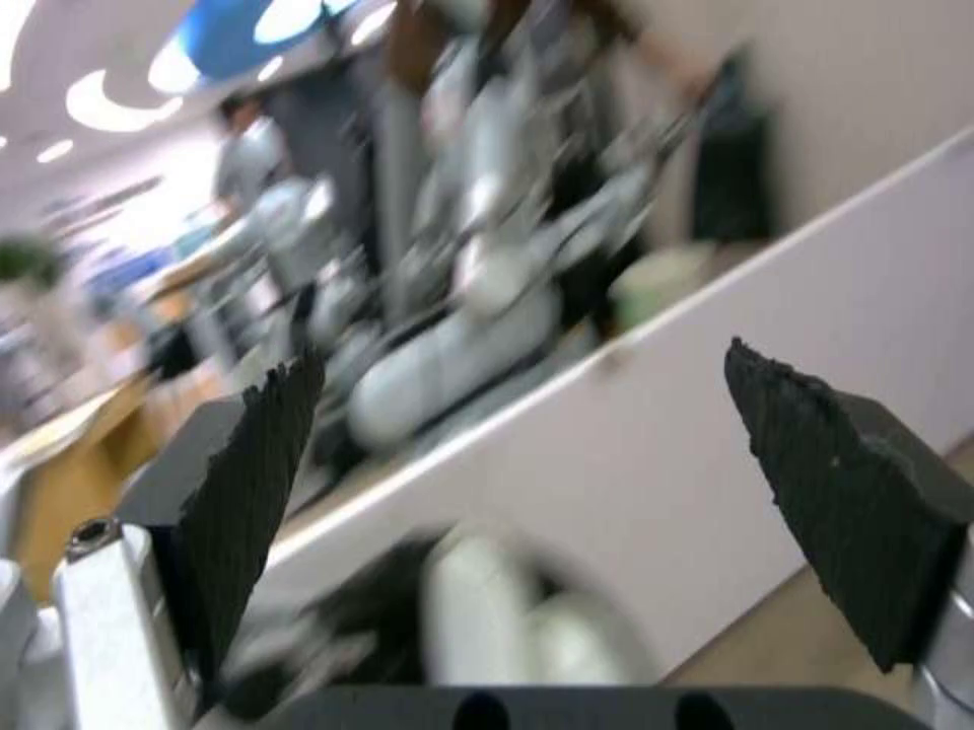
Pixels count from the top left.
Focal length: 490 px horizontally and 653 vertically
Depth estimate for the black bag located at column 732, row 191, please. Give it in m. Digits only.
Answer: 1.35
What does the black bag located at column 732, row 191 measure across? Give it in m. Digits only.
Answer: 0.19
